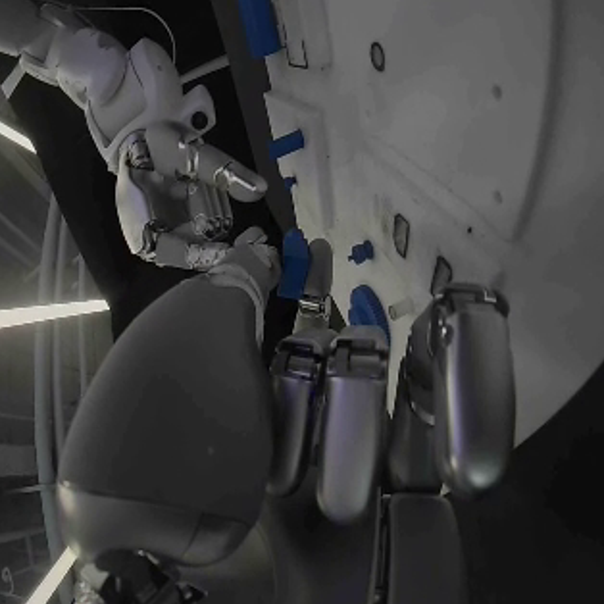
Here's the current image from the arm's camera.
- Looking at this photo, would you say point (427, 120) is nearer to the camera than point (10, 268)?
[1] Yes
[2] No
- [1]
- Please report the distance between the lens and point (27, 285).
[1] 0.67 m
[2] 1.11 m
[3] 1.85 m
[4] 3.07 m
- [3]
- How far is point (383, 99) from where the picture was taken?
[1] 0.22 m
[2] 0.40 m
[3] 0.71 m
[4] 0.13 m
- [4]
- Where along the depth axis is point (470, 252), counting from the camera?
[1] 0.11 m
[2] 0.05 m
[3] 0.02 m
- [1]
- Estimate the distance between the camera and point (324, 77).
[1] 0.19 m
[2] 0.11 m
- [1]
- Estimate how far from the lens point (302, 216) is.
[1] 0.40 m
[2] 0.59 m
[3] 0.27 m
- [1]
- Point (427, 120) is how far from point (10, 268)?
[1] 1.55 m
[2] 3.39 m
- [2]
